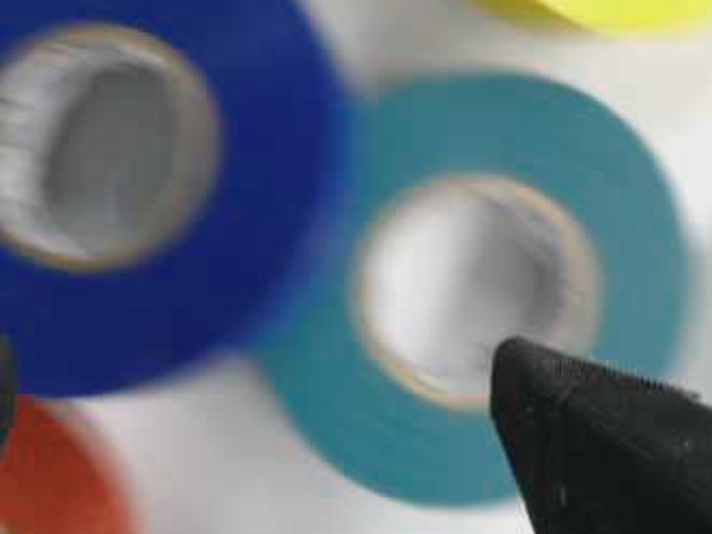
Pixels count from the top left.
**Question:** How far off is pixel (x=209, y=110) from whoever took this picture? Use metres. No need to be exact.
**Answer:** 0.19 m

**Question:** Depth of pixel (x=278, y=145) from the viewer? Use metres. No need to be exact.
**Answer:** 0.19 m

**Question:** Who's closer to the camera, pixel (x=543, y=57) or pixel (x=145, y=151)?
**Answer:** pixel (x=145, y=151)

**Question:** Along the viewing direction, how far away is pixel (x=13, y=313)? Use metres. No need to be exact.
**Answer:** 0.20 m

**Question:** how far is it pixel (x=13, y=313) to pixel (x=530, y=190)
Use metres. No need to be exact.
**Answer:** 0.08 m

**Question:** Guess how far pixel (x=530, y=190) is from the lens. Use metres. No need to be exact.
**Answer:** 0.22 m

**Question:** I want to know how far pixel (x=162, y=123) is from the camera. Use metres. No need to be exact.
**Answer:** 0.20 m

